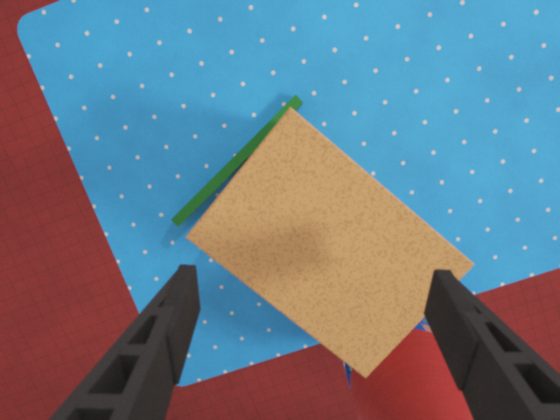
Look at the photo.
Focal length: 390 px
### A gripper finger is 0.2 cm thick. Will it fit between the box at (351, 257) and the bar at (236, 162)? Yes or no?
yes

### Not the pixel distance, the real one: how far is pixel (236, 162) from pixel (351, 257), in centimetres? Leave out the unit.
17.1

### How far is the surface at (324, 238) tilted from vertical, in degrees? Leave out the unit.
90

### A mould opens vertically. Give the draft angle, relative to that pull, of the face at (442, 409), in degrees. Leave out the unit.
30

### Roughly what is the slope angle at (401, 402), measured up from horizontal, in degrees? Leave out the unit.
60

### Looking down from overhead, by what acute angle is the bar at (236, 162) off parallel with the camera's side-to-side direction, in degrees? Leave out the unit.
44

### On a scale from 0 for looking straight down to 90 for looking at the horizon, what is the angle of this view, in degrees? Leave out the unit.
10

